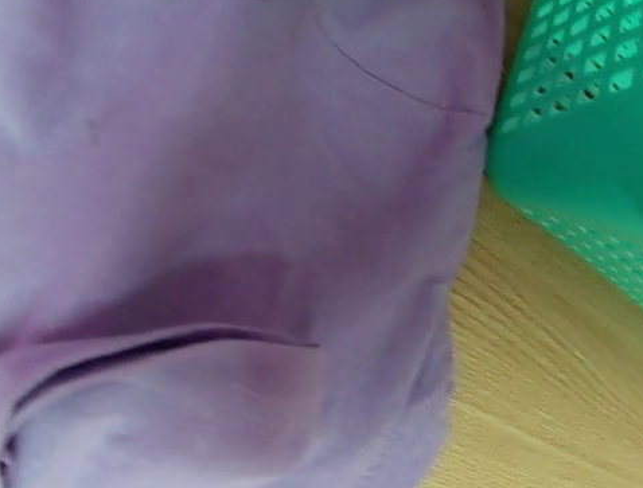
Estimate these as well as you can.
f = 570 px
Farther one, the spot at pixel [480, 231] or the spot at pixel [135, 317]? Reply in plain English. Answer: Given the spot at pixel [480, 231] and the spot at pixel [135, 317], the farther one from the lens is the spot at pixel [480, 231].
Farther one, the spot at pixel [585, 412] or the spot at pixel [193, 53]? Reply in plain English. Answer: Given the spot at pixel [585, 412] and the spot at pixel [193, 53], the farther one from the lens is the spot at pixel [585, 412].
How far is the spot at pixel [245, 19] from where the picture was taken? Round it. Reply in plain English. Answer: From where the picture was taken, the spot at pixel [245, 19] is about 16 cm away.
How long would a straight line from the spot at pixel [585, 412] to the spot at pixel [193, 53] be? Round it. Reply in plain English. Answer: The distance of the spot at pixel [585, 412] from the spot at pixel [193, 53] is about 23 cm.
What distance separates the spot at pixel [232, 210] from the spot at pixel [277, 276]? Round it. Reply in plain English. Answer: The spot at pixel [277, 276] lies at a distance from the spot at pixel [232, 210] of about 2 cm.
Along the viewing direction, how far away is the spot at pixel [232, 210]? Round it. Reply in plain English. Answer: Seen from the camera, the spot at pixel [232, 210] lies at a depth of 16 cm.
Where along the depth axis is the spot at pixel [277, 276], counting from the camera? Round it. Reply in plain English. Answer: The camera is separated from the spot at pixel [277, 276] by 16 cm.
